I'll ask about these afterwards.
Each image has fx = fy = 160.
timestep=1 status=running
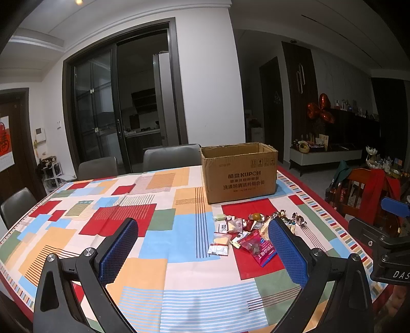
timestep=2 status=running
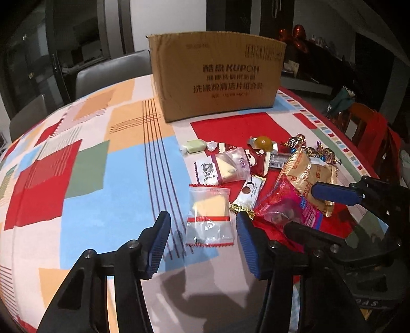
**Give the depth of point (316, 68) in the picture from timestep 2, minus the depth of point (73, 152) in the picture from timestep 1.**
39.5 cm.

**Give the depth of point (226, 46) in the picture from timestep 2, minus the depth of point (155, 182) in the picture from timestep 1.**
-53.6 cm.

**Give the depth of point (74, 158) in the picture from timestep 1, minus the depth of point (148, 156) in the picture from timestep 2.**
134.1 cm.

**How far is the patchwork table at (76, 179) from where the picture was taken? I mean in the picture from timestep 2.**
~18.1 cm.

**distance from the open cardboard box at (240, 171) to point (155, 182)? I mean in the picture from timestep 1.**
~42.0 cm.

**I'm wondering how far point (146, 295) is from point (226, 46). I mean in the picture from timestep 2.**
~31.6 cm.

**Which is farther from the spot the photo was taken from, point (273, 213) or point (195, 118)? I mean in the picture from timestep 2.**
Point (195, 118).

